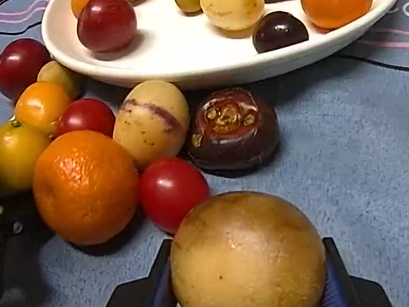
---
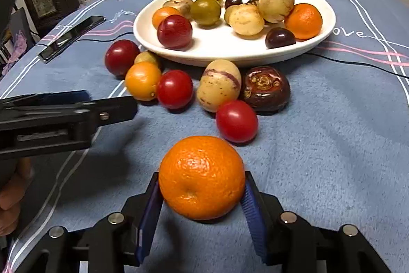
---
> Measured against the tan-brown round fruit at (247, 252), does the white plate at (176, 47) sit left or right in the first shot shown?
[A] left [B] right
[A] left
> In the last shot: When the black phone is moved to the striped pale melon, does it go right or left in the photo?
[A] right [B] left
[A] right
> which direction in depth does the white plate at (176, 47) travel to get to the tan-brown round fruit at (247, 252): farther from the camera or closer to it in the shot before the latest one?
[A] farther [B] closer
[B] closer
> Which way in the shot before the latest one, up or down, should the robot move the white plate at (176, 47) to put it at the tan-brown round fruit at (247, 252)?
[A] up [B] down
[B] down
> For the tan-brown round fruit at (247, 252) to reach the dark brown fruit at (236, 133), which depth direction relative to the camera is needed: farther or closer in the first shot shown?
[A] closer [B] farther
[B] farther
